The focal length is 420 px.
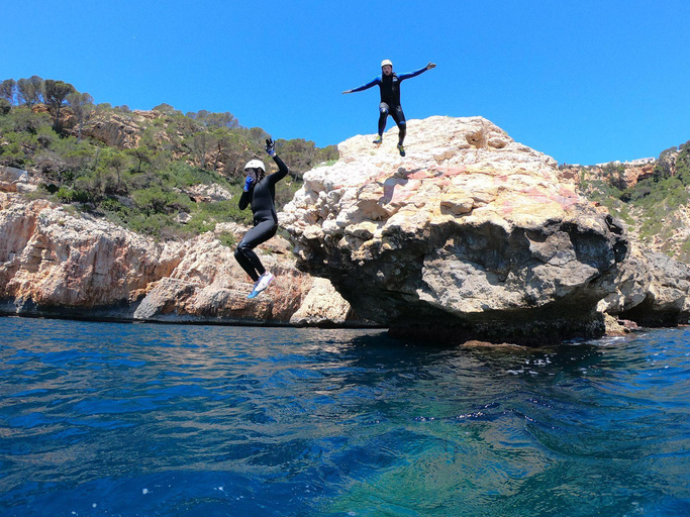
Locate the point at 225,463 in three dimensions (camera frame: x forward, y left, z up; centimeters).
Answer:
(296, 84, -145)

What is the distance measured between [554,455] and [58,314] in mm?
22408

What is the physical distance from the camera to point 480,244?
8383 millimetres

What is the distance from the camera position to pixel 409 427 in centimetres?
389

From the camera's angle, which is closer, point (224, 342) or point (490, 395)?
point (490, 395)

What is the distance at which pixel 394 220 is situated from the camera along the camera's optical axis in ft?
29.4

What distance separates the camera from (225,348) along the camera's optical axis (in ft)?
32.3

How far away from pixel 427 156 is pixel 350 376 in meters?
5.78

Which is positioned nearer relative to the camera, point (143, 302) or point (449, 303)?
point (449, 303)

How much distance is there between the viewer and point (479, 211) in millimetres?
8165

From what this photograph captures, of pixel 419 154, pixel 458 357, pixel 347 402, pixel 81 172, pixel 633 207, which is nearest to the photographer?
pixel 347 402

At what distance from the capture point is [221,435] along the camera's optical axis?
11.6 ft

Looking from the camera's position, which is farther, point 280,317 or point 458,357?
point 280,317

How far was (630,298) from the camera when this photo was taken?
12969 millimetres

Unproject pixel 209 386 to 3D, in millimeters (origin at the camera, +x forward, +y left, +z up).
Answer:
(5375, 1728, -1633)

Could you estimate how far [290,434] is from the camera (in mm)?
3647

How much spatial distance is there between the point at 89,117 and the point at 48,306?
2769 centimetres

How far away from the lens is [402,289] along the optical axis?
1011cm

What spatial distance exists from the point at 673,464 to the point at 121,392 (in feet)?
17.1

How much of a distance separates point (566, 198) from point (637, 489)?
6.78 m

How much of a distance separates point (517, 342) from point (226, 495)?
8.90 metres

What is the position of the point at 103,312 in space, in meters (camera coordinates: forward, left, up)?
(20.37, 11.66, -2.61)

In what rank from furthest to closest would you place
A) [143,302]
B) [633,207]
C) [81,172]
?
[633,207], [81,172], [143,302]
